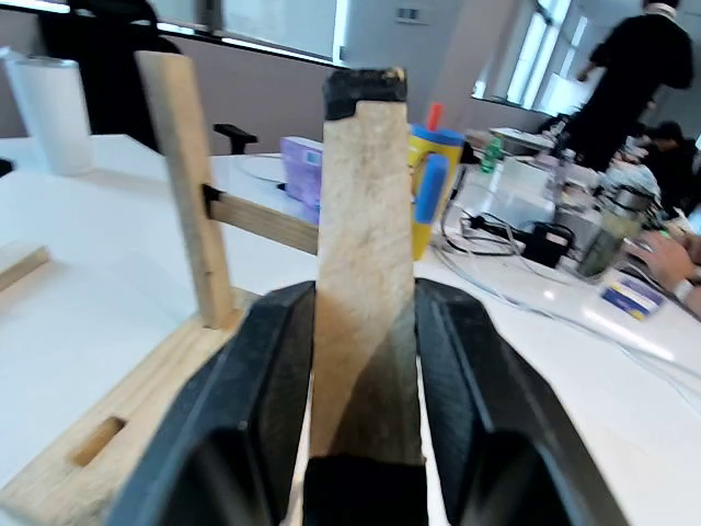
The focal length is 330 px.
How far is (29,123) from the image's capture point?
0.522m

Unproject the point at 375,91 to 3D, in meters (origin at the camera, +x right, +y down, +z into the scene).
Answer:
(0.006, -0.060, 0.108)

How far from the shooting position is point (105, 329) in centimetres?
32.5

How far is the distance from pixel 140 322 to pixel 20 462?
147mm

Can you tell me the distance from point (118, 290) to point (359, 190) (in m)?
0.383

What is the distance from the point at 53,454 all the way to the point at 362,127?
264 mm

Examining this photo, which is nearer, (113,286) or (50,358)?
(50,358)

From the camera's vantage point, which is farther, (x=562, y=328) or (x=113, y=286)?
(x=562, y=328)

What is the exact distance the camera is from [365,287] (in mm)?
93

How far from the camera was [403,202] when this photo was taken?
100 mm

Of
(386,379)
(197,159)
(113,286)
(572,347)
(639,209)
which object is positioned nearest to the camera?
(386,379)

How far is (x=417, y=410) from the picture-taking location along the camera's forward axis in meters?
0.081

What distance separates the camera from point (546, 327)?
0.497 m

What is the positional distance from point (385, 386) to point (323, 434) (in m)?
0.019

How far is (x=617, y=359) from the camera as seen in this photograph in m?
0.463

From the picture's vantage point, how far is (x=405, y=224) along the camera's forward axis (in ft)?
0.323

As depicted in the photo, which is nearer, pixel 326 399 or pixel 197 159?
pixel 326 399

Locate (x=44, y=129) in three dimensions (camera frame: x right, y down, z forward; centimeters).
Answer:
(-49.8, -23.9, 52.6)

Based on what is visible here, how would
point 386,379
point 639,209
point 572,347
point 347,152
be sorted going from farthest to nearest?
point 639,209
point 572,347
point 347,152
point 386,379

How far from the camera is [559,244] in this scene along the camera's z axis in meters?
0.662

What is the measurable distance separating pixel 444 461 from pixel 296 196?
26.53 inches

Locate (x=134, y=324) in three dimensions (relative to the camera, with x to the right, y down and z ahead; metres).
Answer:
(-0.224, 0.046, 0.338)

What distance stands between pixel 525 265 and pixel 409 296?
26.13 inches
